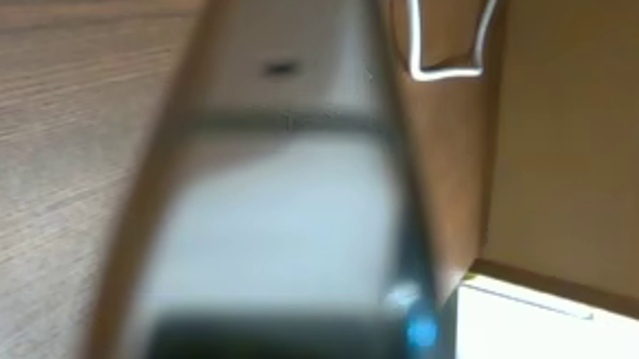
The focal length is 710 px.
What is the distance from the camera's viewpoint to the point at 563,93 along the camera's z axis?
2.860 feet

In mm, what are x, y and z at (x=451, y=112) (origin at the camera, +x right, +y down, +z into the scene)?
(135, -69, 727)

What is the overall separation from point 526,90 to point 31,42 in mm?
743

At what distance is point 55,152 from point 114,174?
0.117 ft

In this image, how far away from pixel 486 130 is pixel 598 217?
180 millimetres

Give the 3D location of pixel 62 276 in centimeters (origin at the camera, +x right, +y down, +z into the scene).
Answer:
(-10.2, 3.8, 28.5)

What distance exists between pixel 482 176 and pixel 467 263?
11.3cm

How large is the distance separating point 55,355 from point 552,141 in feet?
2.42

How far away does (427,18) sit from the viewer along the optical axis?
0.62 meters

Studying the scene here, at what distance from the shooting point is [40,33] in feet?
0.83

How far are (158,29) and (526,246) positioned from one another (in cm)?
74.5

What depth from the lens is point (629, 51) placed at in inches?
32.32

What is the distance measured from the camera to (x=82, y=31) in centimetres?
27.0

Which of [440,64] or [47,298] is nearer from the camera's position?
[47,298]

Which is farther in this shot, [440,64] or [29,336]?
[440,64]

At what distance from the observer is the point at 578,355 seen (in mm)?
2619

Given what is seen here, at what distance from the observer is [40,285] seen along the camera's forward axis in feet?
0.90

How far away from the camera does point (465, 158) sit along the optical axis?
80.8 centimetres

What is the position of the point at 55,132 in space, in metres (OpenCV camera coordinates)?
(-0.100, -0.018, 0.267)

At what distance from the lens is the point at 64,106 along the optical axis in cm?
26.9
